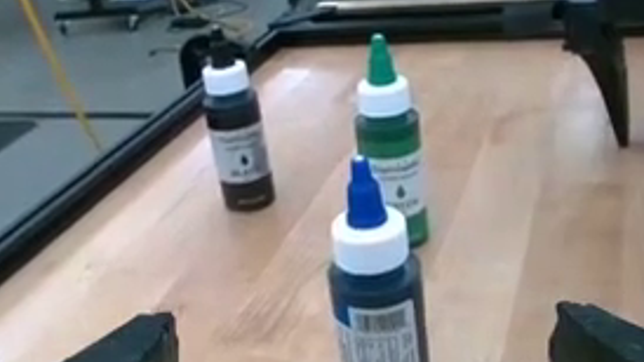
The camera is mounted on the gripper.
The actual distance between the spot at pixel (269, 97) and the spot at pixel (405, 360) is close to 435 mm.
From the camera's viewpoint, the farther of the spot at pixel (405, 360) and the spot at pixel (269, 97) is the spot at pixel (269, 97).
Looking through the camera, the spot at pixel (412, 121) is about 405 mm away.
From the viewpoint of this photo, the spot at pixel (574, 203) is 452 mm away.
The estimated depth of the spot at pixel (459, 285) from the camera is 396 mm.
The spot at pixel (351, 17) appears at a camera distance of 825 mm.
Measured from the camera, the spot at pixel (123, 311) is 418 mm away.
